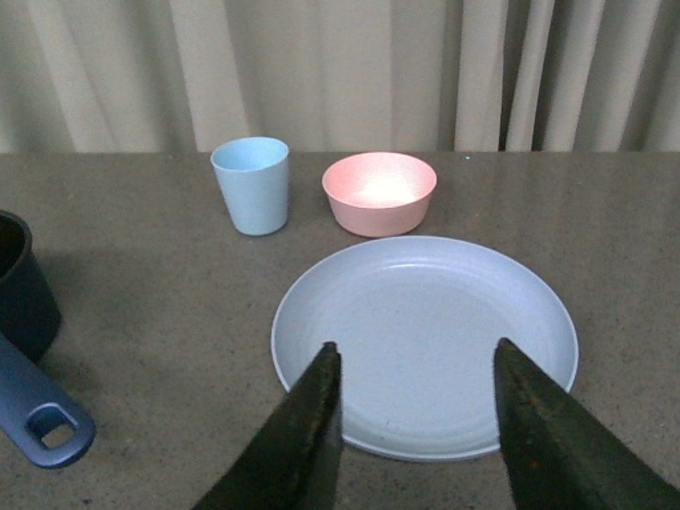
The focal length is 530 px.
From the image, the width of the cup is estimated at 0.07 metres.
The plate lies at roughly 0.44 metres from the camera.
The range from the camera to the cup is 0.52 metres.
